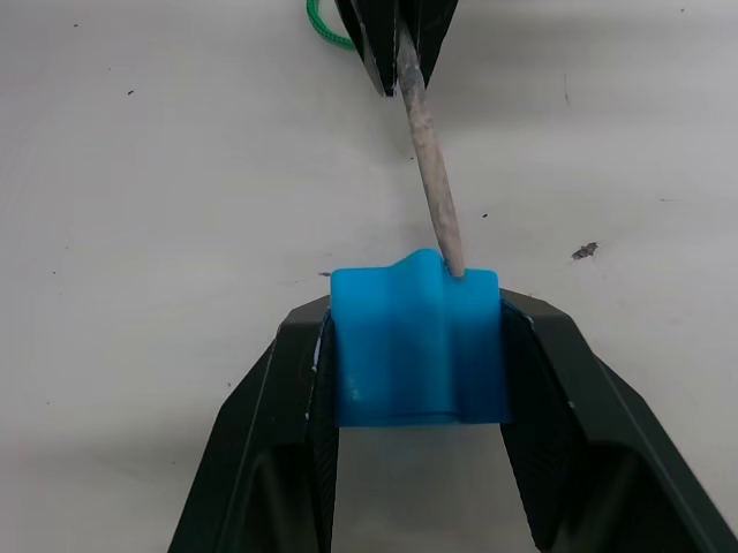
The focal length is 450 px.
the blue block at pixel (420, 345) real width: 0.03 m
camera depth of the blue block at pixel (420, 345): 0.08 m
